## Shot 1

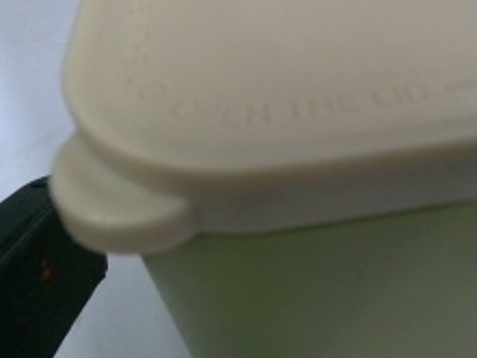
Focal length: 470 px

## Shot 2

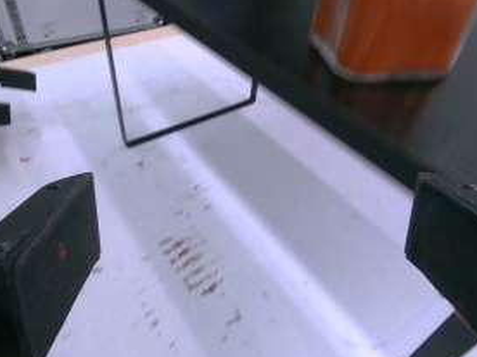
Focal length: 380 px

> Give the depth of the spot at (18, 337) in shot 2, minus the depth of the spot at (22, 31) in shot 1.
-223 mm
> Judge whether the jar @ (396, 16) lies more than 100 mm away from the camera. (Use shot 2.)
yes
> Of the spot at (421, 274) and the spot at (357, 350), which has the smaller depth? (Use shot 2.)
the spot at (357, 350)
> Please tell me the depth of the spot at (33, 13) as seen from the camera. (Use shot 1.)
296 mm
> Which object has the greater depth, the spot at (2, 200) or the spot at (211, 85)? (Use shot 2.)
the spot at (211, 85)
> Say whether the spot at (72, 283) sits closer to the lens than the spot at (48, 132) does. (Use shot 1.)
yes
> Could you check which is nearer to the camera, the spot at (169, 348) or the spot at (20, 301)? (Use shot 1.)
the spot at (20, 301)
